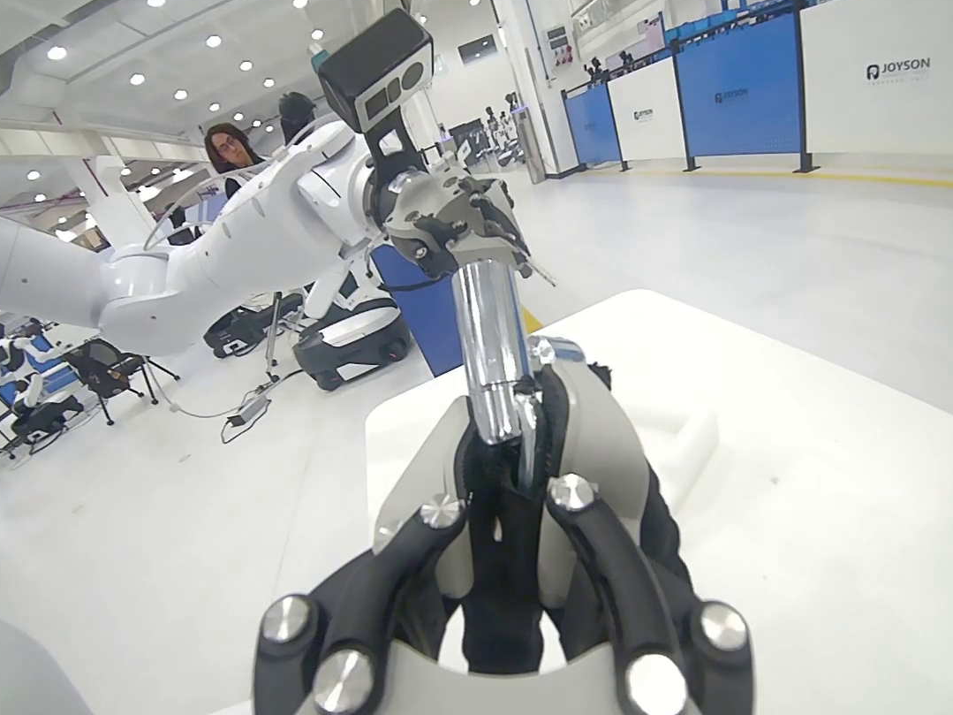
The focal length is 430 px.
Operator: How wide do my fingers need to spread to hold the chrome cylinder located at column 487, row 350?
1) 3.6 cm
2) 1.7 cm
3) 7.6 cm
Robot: 2
